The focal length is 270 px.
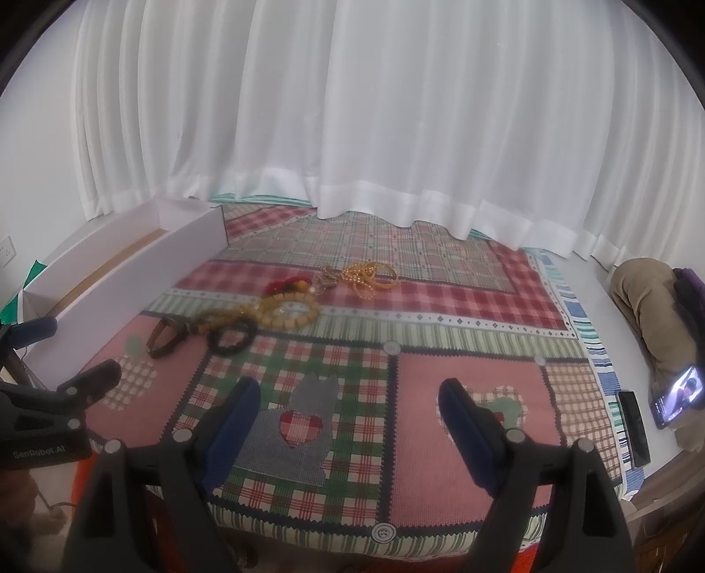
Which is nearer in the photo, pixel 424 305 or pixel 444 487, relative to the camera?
pixel 444 487

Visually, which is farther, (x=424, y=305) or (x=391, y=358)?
(x=424, y=305)

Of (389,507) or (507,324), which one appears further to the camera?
(507,324)

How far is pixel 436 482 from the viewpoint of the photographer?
0.227 m

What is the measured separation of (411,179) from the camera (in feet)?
1.857

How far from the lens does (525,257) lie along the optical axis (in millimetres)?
577

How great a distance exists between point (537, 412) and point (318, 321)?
0.347 m

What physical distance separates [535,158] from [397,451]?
68.3 cm

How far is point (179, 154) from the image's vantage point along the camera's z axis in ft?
2.039

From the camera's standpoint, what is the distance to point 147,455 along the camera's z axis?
0.185 ft

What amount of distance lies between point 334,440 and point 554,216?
2.571 feet

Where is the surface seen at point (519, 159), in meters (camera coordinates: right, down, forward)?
(0.417, -0.353, 0.490)

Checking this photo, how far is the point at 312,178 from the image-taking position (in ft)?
2.153

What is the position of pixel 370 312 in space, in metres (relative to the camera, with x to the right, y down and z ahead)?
(0.034, 0.013, 0.412)

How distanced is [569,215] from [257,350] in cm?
86.2

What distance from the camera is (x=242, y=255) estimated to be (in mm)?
520

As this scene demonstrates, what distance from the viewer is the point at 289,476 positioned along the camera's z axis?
0.747 ft

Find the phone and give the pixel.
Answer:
(677,397)

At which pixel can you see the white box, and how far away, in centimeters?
(132, 265), 33.8 centimeters
